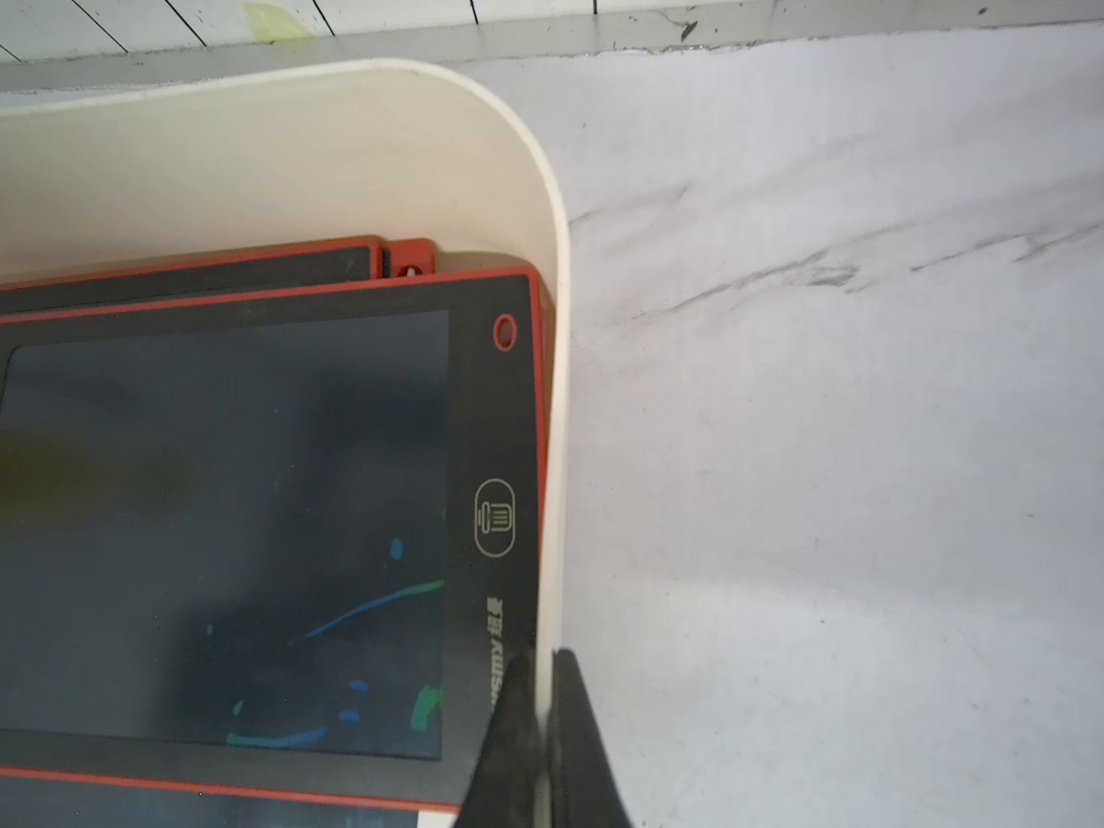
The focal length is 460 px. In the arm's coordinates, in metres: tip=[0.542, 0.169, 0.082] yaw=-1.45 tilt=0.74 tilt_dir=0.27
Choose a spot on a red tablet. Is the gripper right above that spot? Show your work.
Red tablet: at (222, 593)
Going straight down, the gripper lands at: (546, 678)
Gap right in the image ~ -0.101 m
Gap up in the image ~ 0.011 m
Image right, in the arm's axes = (cos(yaw), sin(yaw)) = (cos(-1.45), sin(-1.45)) = (0.121, -0.993)
Image up, in the arm's axes = (-sin(yaw), cos(yaw)) = (0.993, 0.121)
Move = gap right * image right + gap up * image up = -0.101 * (0.121, -0.993) + 0.011 * (0.993, 0.121) = (-0.001, 0.102) m
New position = tip + move = (0.542, 0.169) + (-0.001, 0.102) = (0.541, 0.271) m
Length of the move = sqrt((-0.001)**2 + 0.102**2) = 0.102 m
Lined up (within 0.02 m)? 0.102 >= 0.02, so no
